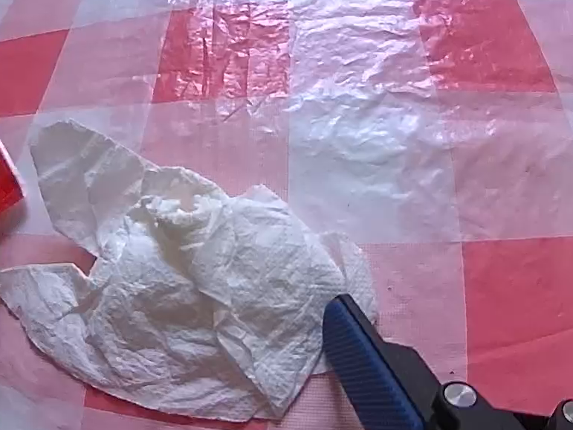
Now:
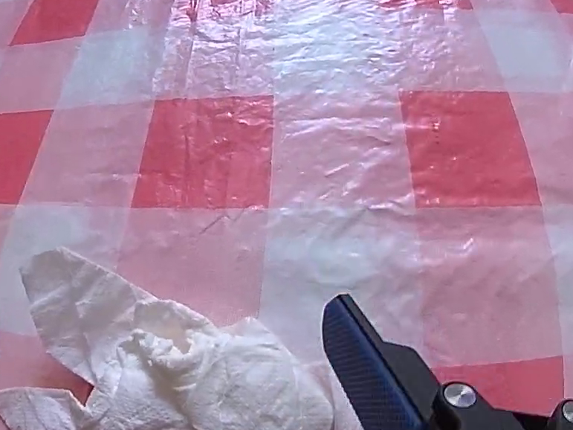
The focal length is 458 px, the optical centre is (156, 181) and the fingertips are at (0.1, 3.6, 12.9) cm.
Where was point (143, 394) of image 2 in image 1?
[147, 257]
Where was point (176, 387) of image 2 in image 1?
[182, 246]
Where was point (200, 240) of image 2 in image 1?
[222, 127]
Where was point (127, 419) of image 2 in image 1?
[130, 284]
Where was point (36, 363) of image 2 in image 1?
[42, 239]
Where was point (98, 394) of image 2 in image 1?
[102, 262]
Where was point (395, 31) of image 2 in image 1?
out of view
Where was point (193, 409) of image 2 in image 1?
[199, 271]
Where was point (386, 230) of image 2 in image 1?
[408, 110]
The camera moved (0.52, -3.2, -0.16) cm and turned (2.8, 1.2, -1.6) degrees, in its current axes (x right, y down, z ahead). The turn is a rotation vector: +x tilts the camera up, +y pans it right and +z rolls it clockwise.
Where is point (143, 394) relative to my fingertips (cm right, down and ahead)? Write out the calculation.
Same point in image 1: (147, 257)
Lens distortion: too large to triangulate
Estimated depth: about 12.9 cm
Right of the camera: about -0.4 cm
Down from the camera: about 6.5 cm
From the fingertips = (right, down, depth) - fingertips = (-0.4, 6.5, 12.9) - (0.1, 3.6, 12.9) = (-0.5, 2.9, 0.0) cm
Between the fingers? no
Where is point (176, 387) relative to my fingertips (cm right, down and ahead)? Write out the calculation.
Same point in image 1: (182, 246)
Lens distortion: too large to triangulate
Estimated depth: about 12.6 cm
Right of the camera: about 0.6 cm
Down from the camera: about 6.1 cm
From the fingertips = (right, down, depth) - fingertips = (0.6, 6.1, 12.6) - (0.1, 3.6, 12.9) = (0.5, 2.5, -0.3) cm
Between the fingers? no
